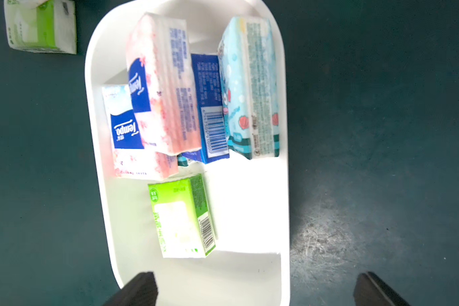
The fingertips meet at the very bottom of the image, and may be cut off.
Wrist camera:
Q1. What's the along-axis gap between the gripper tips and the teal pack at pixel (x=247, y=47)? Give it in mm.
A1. 77 mm

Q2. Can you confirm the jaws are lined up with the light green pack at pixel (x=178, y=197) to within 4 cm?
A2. no

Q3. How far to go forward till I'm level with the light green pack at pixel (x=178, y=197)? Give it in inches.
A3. 4.5 in

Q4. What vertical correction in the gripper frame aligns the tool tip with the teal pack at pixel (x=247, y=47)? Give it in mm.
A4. up: 85 mm

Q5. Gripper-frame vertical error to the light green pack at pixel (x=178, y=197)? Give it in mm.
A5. down: 37 mm

